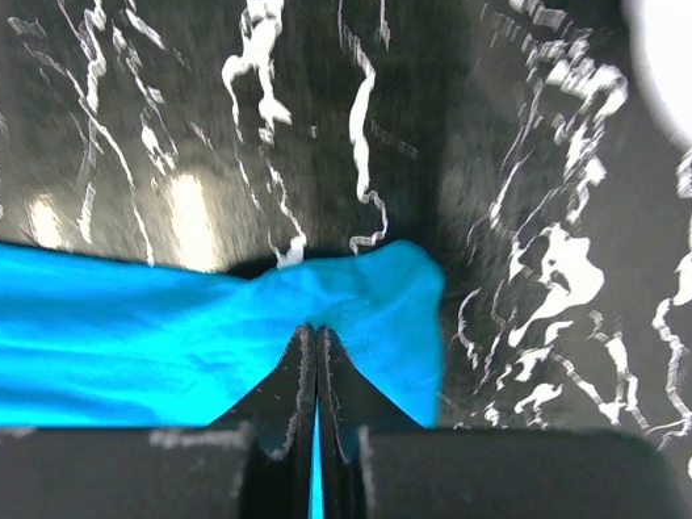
(1) Compared with the spot at pixel (346, 369), is the spot at pixel (357, 75) closer to the camera?
Solution: no
(2) how far away is the spot at pixel (633, 312) from the camera in this shot
Solution: 9.3 inches
(3) Give me the depth of the spot at pixel (202, 93).
Solution: 8.5 inches
(4) Which is farther out, the spot at pixel (401, 455) or the spot at pixel (407, 72)?
Solution: the spot at pixel (407, 72)
